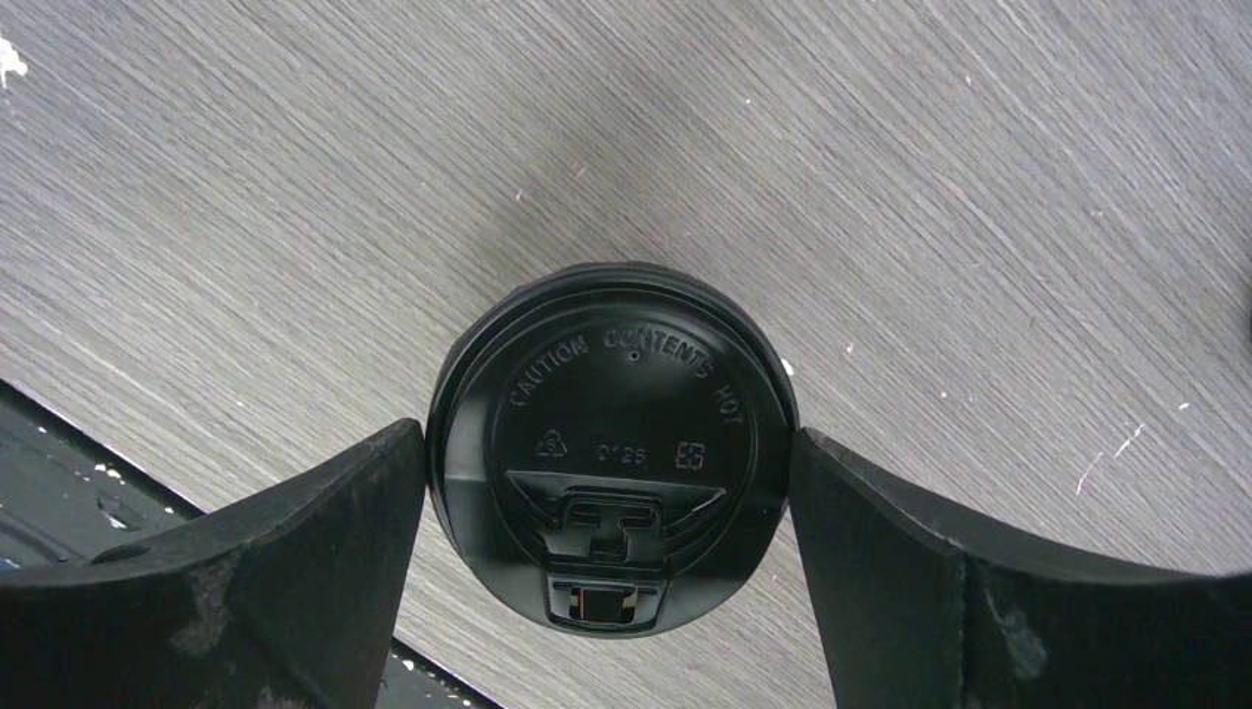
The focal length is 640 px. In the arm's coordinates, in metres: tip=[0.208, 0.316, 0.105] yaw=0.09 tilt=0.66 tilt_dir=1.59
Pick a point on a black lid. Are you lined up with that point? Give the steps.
Black lid: at (614, 421)
Spot straight below the gripper: (605, 439)
Gap right in the picture ≈ 0.002 m
Gap up in the picture ≈ 0.007 m
Picture right, in the arm's axes = (cos(yaw), sin(yaw)) = (cos(0.09), sin(0.09)) = (0.996, 0.090)
Picture up, in the arm's axes = (-sin(yaw), cos(yaw)) = (-0.090, 0.996)
Move = gap right * picture right + gap up * picture up = 0.002 * (0.996, 0.090) + 0.007 * (-0.090, 0.996) = (0.001, 0.007) m
New position = tip + move = (0.208, 0.316) + (0.001, 0.007) = (0.209, 0.323) m
Length of the move = sqrt(0.001^2 + 0.007^2) = 0.007 m
Lined up (within 0.02 m)? 0.007 < 0.02, so yes
